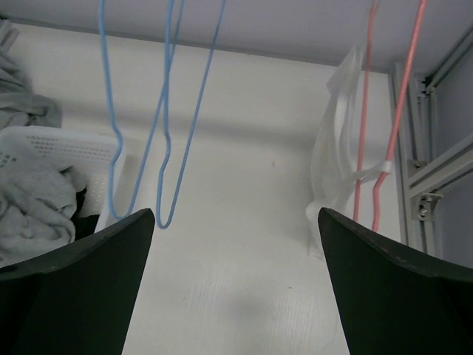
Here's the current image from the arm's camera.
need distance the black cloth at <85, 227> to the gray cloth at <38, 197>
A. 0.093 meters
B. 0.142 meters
A
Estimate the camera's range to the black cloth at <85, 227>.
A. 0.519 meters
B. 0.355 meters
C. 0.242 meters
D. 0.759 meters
A
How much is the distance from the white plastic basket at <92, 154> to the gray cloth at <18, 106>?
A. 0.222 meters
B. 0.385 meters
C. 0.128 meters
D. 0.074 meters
A
